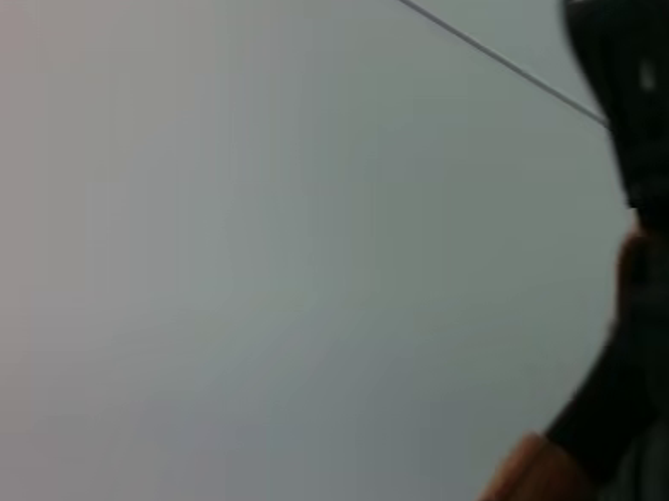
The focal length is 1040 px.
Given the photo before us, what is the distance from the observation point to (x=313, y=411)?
0.546m

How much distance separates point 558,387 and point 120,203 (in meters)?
0.264

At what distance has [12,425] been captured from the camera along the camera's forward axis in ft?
1.792

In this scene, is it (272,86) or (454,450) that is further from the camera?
(272,86)

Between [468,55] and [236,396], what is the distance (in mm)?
253

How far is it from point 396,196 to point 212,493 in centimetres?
19.4

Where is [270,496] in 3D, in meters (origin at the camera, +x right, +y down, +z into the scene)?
(-0.032, 0.125, 0.528)

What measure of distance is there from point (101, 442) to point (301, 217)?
162 millimetres

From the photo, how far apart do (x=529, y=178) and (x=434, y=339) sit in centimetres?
11.7

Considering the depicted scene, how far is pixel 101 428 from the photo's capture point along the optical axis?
1.786 ft

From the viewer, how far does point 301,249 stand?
22.99 inches

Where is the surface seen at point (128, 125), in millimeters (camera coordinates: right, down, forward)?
(-119, -73, 617)

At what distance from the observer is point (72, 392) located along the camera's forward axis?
0.552 metres

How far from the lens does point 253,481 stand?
20.92 inches

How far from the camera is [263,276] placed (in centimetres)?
57.7

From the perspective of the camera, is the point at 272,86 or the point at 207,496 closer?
the point at 207,496

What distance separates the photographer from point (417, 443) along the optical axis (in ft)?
1.763

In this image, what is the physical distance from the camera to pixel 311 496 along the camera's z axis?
1.730 feet

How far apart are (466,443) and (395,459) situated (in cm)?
3.8

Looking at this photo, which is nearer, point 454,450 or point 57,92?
point 454,450

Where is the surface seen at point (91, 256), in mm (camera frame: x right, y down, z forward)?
(-133, 3, 584)
